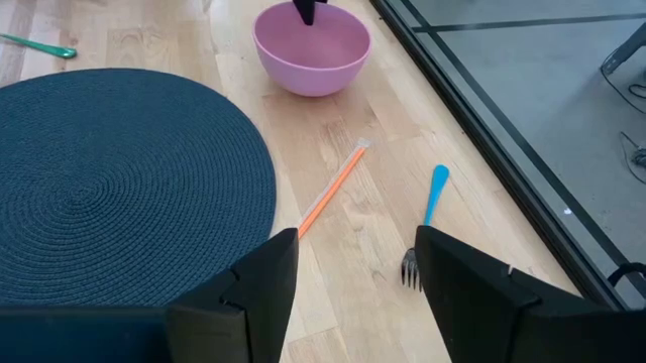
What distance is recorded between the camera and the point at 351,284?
0.311m

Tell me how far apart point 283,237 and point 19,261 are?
32.3 cm

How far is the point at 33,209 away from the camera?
31.1cm

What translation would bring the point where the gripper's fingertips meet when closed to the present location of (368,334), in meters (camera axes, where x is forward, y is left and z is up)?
(0.179, -0.029, -0.115)

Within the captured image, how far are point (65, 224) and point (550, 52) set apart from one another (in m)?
2.919

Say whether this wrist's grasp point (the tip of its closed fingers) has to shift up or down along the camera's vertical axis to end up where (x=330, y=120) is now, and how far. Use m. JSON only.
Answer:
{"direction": "up", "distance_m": 0.101}

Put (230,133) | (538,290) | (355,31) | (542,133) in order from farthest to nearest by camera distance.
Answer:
(542,133)
(355,31)
(230,133)
(538,290)

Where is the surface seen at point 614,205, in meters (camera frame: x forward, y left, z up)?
(1.576, -1.420, -0.106)

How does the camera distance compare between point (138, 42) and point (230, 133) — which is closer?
point (230, 133)

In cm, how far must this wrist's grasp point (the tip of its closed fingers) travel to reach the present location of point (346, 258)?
22.3

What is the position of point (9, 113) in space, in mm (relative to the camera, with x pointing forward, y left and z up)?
(369, 360, 80)

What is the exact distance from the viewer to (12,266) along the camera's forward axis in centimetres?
28.0

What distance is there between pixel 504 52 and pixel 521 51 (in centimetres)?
14.6

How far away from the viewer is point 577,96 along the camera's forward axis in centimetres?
205.5

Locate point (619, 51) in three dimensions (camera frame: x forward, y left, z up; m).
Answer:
(2.188, -2.003, 0.896)

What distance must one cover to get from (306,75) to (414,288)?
0.261m

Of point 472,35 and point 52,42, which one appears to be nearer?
point 52,42

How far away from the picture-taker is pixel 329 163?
388 millimetres

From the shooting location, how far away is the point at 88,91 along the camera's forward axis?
1.317 ft

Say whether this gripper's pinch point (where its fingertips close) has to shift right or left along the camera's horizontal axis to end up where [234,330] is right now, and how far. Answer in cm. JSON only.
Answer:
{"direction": "left", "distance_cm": 2.5}

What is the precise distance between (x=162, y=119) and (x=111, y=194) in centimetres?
11.0

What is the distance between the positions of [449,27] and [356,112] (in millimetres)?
2349

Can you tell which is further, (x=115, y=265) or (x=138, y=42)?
(x=138, y=42)

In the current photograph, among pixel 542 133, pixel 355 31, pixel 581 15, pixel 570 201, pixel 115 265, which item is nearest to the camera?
pixel 115 265

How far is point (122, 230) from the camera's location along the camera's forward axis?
0.311 metres

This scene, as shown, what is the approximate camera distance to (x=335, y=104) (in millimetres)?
445

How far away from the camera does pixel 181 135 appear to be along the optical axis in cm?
38.1
